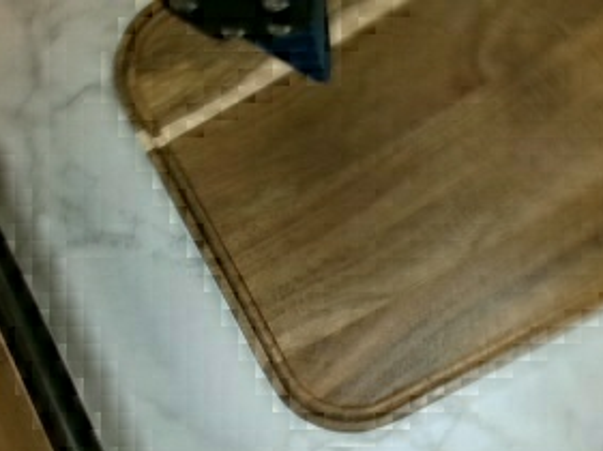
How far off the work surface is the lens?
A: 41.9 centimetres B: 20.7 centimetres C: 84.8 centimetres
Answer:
A
